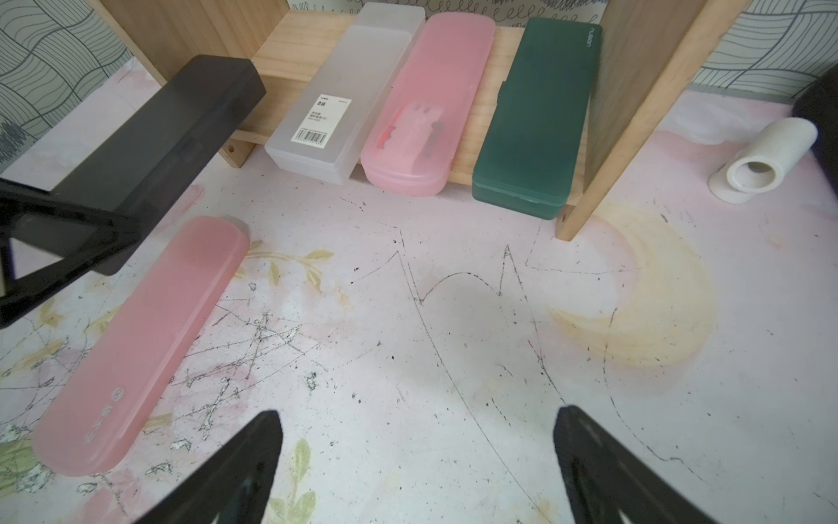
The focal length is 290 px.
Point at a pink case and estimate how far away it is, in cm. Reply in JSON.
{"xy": [426, 108], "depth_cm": 25.6}
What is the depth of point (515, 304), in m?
0.264
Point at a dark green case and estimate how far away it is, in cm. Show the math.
Pixel: (534, 118)
Edge pixels: (496, 101), (583, 125)
Apparent span = √((583 - 496)² + (125 - 101)²) = 90 px
Real span ≈ 7.0 cm
Distance from the camera = focal length · real span / apparent span = 290 · 7.0 / 90 = 22.6 cm
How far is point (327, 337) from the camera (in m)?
0.265
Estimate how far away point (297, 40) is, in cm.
35.1
